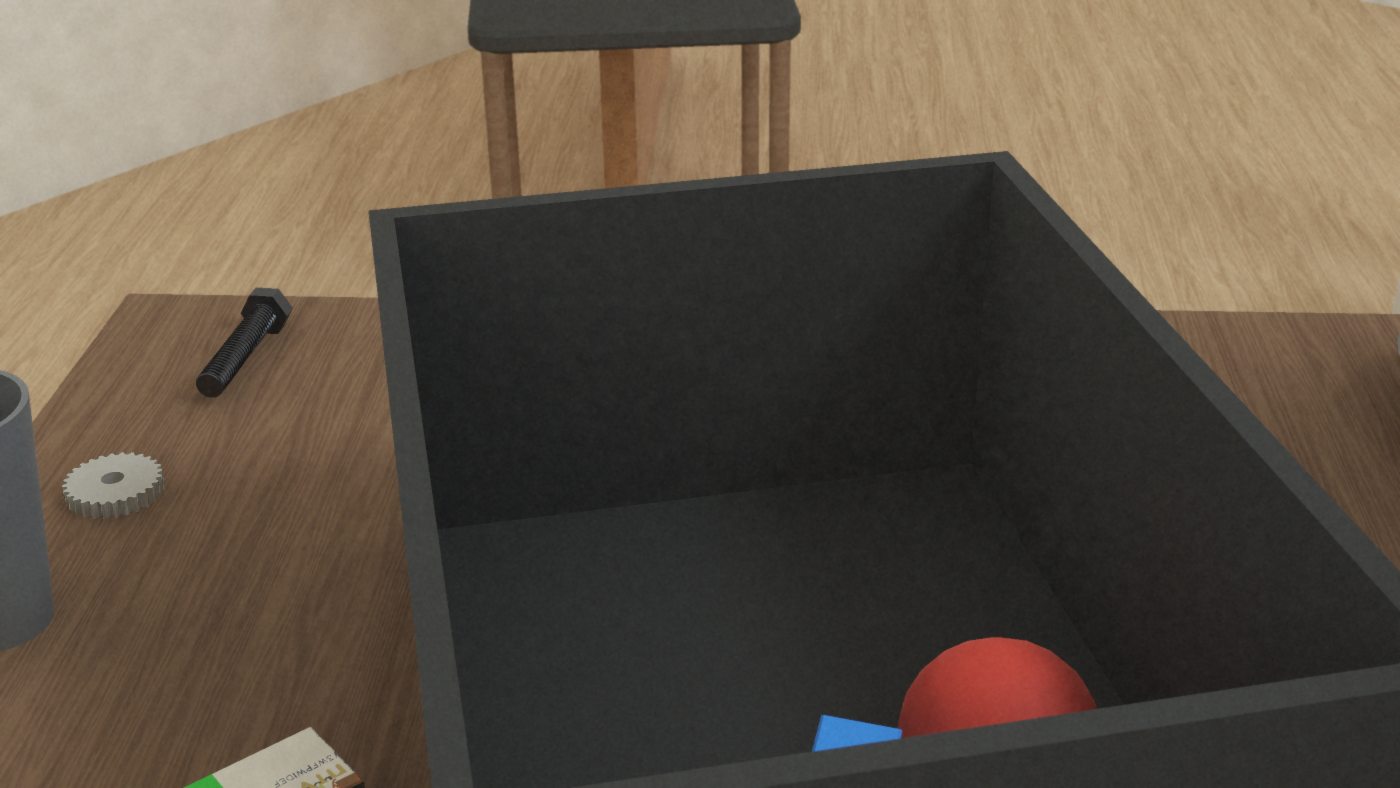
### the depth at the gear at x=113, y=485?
90.2cm

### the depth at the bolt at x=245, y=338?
101.7cm

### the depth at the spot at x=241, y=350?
100.8cm

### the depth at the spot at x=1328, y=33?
365.9cm

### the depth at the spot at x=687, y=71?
351.1cm

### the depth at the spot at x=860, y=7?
384.3cm

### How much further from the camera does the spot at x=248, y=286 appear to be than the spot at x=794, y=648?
192.4cm

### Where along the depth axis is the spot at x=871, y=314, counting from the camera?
86.5cm

